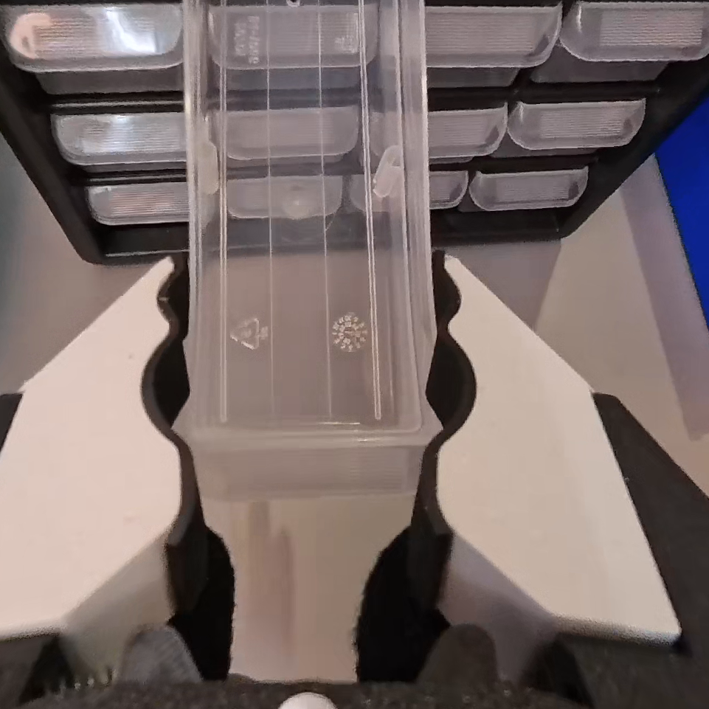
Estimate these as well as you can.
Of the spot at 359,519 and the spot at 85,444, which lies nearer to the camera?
the spot at 85,444

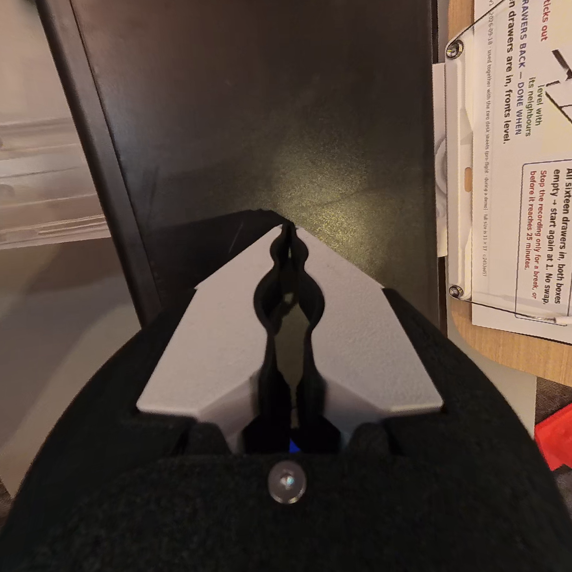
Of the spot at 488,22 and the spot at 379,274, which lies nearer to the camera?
the spot at 379,274

